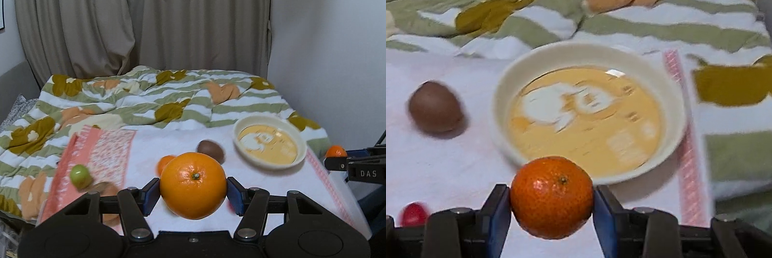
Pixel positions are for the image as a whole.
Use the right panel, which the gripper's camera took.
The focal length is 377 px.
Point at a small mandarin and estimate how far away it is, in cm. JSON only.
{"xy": [551, 196], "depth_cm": 13.3}
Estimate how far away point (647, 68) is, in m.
0.424
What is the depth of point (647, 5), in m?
0.930
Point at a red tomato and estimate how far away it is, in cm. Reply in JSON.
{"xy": [413, 213], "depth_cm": 30.0}
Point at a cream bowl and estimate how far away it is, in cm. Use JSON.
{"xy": [671, 97], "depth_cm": 39.0}
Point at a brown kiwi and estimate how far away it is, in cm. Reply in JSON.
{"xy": [435, 112], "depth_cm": 37.8}
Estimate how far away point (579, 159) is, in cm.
36.2
